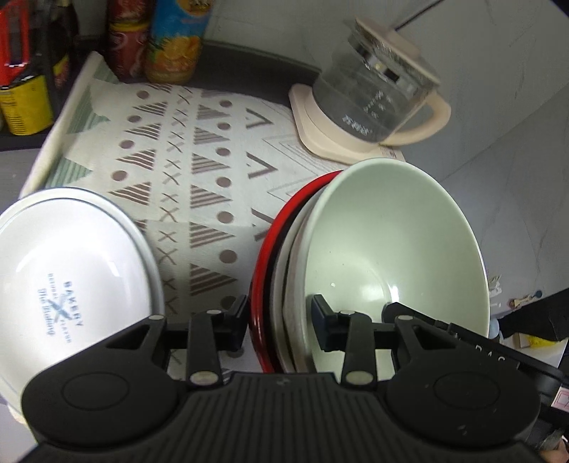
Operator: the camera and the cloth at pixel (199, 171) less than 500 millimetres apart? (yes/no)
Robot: yes
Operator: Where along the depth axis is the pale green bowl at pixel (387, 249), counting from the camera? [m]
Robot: 0.185 metres
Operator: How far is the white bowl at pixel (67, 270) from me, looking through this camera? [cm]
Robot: 17.7 centimetres
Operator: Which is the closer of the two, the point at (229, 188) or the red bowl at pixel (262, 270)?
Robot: the red bowl at pixel (262, 270)
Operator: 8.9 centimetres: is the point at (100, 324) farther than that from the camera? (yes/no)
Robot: yes
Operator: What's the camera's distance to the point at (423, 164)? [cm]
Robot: 80.4 centimetres
